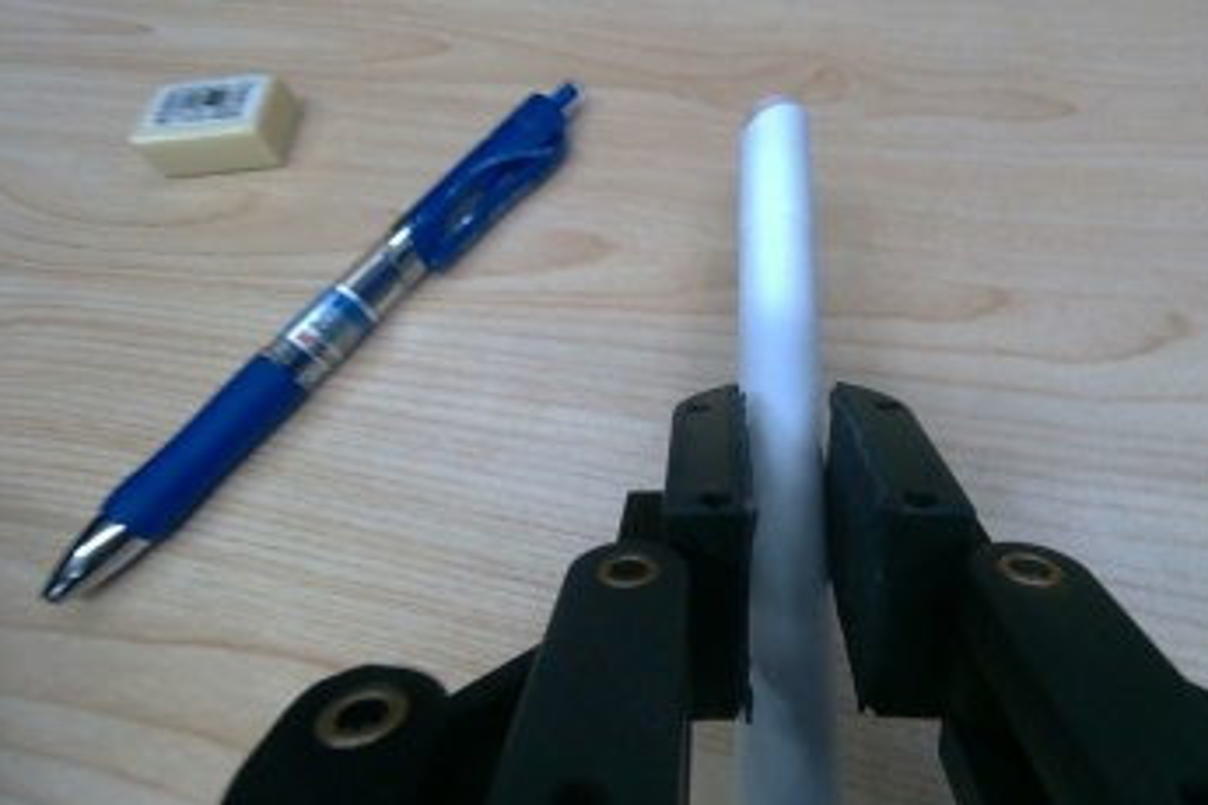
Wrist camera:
From where the picture was taken, the blue pen at x=516, y=155 is about 0.172 m away.
The width across the small cream eraser at x=218, y=124 works out to 0.022 m.
Edge to edge, the blue pen at x=516, y=155 spans 0.012 m.
The small cream eraser at x=218, y=124 appears at a camera distance of 0.182 m.
